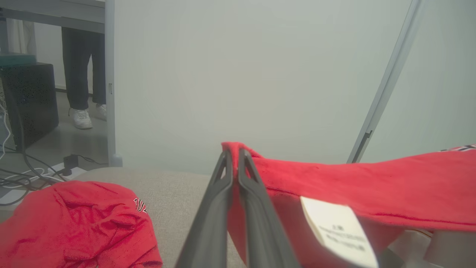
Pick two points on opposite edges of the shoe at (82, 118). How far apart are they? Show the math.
Actual span ≈ 15.0 cm
Endpoints: (82, 109), (82, 128)
Span in pixels = 128 - 109 = 19 px
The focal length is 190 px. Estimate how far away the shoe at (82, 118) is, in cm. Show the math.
Distance = focal length × actual span / span in pixels = 190 × 15.0 / 19 = 150.0 cm
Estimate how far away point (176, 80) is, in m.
0.614
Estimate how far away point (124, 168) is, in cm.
44.1
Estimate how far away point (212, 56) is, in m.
0.602
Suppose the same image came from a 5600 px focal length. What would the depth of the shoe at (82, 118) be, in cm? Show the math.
Distance = focal length × actual span / span in pixels = 5600 × 15.0 / 19 = 4421.1 cm
